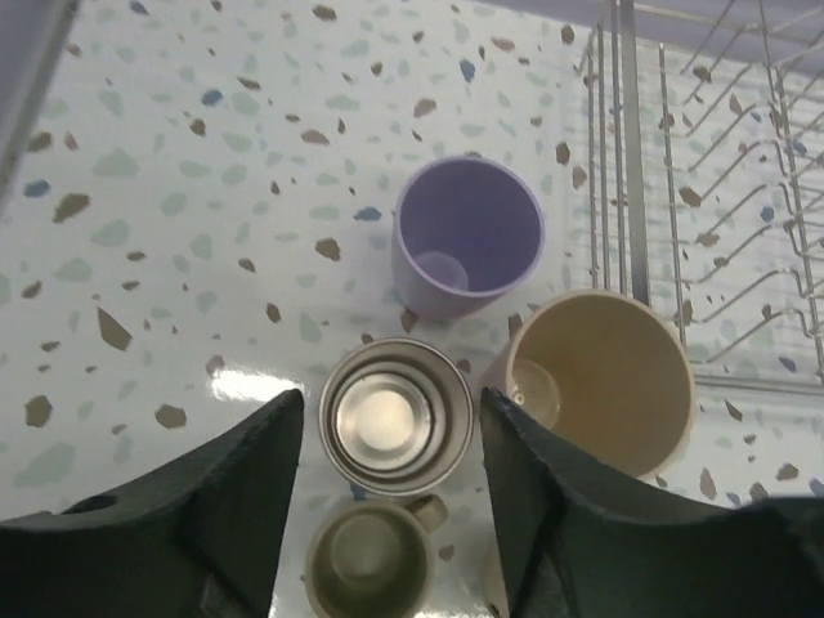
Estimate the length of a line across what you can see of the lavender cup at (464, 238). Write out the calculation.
True span ≈ 7.9 cm
Opposite edges: (392, 238), (543, 238)
Span in pixels = 543 - 392 = 151 px
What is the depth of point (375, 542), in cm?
29.4
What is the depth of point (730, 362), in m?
0.378
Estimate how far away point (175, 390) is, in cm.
31.3
